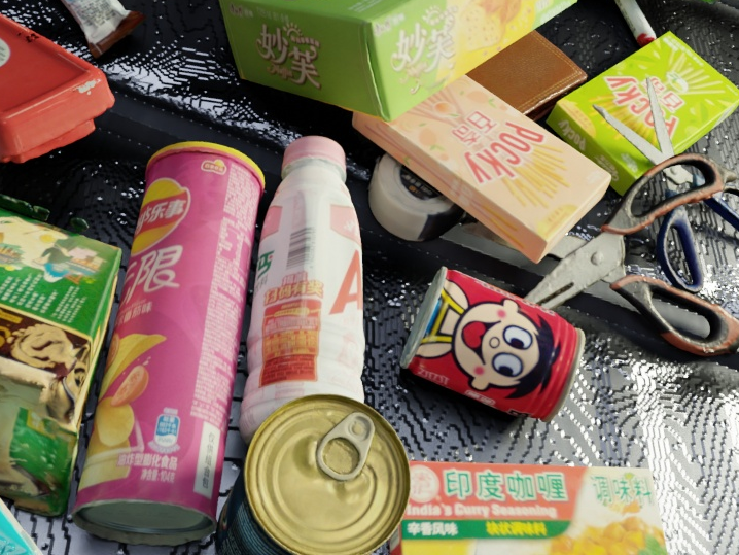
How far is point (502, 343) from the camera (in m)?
0.530
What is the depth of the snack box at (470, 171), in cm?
62.8
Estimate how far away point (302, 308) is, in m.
0.521
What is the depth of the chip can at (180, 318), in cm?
51.5
